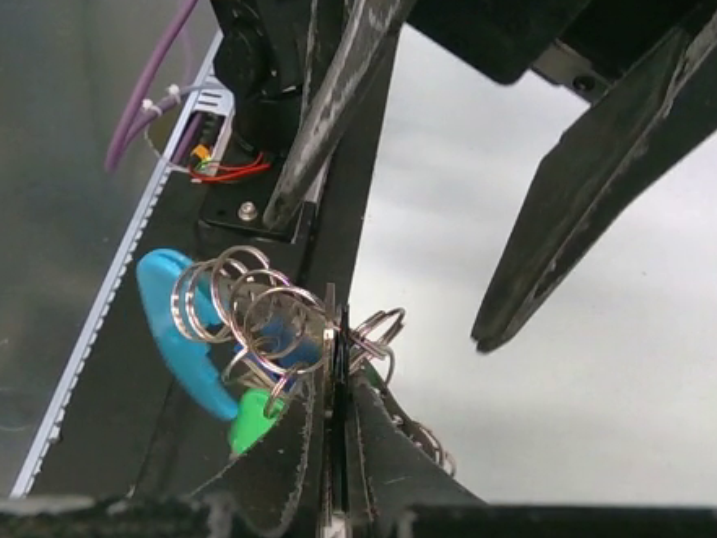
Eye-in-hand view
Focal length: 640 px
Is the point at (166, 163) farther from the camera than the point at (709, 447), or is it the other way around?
the point at (166, 163)
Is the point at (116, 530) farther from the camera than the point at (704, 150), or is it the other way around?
the point at (704, 150)
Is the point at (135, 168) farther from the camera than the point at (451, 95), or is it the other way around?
the point at (451, 95)
